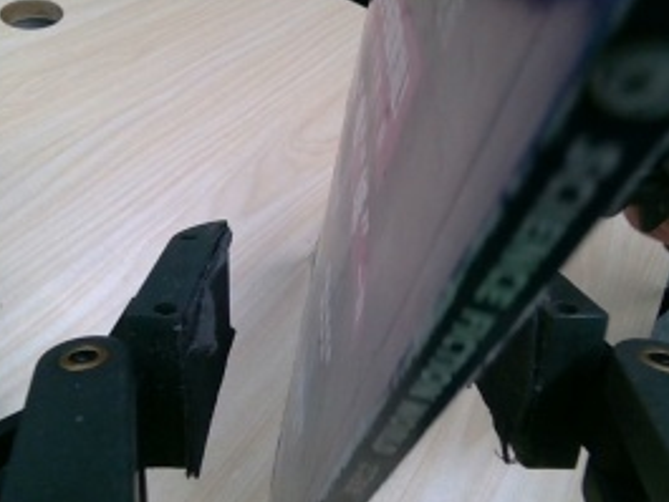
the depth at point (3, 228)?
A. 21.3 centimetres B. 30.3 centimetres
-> B
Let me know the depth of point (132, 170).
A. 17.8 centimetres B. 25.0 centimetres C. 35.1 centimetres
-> C
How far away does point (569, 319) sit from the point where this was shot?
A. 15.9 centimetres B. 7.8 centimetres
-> B
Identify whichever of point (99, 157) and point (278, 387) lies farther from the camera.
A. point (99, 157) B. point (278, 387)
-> A
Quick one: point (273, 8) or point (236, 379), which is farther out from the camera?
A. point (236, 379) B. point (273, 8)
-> B
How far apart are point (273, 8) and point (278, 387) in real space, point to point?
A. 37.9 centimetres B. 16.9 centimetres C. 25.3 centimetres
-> A
